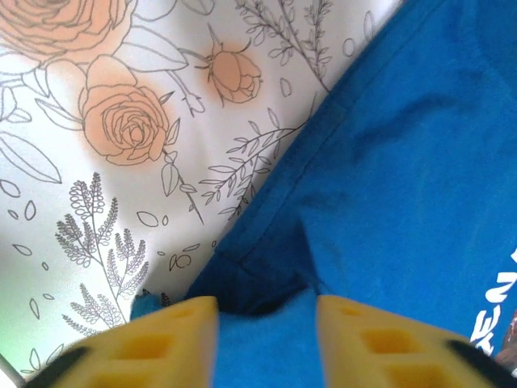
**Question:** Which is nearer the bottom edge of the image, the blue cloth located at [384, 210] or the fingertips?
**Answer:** the fingertips

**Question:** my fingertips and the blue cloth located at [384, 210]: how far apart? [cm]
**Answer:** ~8.7 cm

